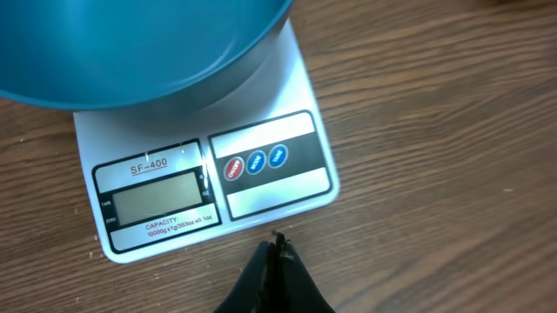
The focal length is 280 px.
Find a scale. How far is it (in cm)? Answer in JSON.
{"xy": [197, 175], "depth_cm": 17.8}
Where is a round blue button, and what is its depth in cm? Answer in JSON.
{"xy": [279, 151], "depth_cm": 18.2}
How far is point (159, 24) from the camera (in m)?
0.178
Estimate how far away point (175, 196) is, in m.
0.176
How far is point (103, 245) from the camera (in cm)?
17.1
